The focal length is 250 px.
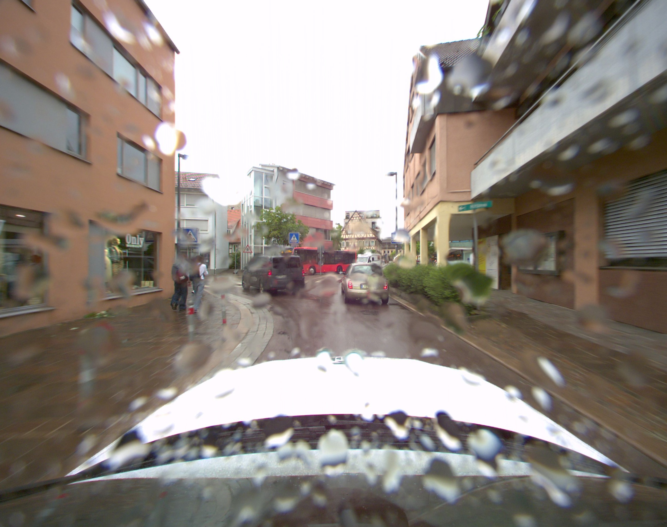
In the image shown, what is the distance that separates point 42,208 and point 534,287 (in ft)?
44.3

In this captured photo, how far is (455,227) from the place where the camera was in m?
13.5

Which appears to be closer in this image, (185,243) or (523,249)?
(523,249)

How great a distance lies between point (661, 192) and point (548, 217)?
2.82 meters

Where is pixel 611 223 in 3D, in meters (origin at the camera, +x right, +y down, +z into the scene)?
(6.04, -0.84, 5.51)

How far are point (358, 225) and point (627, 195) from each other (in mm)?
55065

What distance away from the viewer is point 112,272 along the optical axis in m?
8.28

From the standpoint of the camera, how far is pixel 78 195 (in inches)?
258

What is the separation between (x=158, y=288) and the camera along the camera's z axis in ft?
32.3

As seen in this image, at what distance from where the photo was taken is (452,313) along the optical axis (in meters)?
6.46

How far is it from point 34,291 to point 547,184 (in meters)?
15.9

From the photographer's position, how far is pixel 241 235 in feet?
111

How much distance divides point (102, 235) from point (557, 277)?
43.3ft

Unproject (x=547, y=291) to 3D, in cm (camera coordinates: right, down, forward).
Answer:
(624, 86, 744)

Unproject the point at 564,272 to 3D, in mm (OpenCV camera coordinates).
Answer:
(6105, 283, 6742)

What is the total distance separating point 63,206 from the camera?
244 inches

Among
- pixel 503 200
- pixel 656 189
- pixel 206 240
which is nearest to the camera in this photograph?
pixel 656 189

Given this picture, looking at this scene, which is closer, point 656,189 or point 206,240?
point 656,189

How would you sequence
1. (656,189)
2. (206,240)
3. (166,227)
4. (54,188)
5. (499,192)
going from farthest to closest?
1. (206,240)
2. (166,227)
3. (499,192)
4. (54,188)
5. (656,189)

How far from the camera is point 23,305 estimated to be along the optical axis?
18.8 ft

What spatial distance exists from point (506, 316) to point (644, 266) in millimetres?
2531

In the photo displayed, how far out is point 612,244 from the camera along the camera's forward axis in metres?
5.53

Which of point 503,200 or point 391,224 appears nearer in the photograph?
point 503,200
